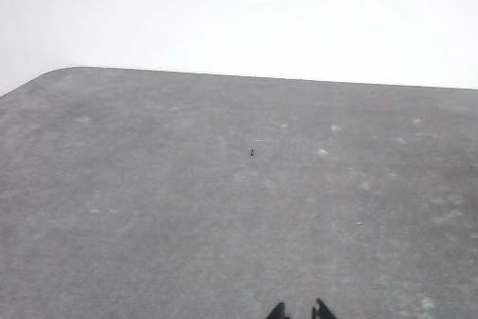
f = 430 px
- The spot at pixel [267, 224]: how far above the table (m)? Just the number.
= 0.000
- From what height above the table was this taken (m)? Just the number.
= 0.204
